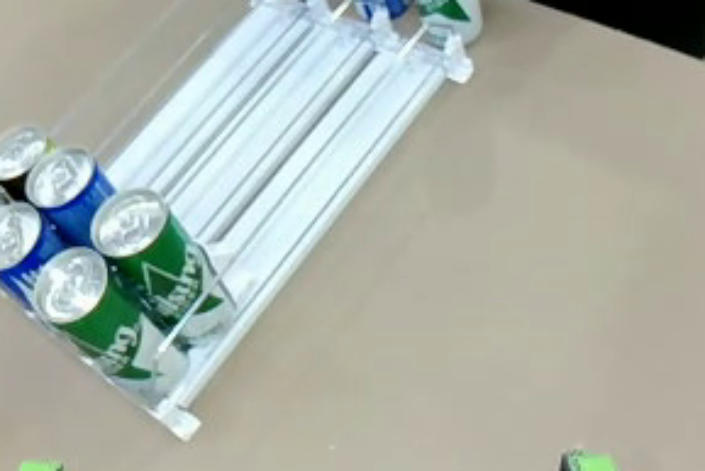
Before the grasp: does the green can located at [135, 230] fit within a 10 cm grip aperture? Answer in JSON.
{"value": true}
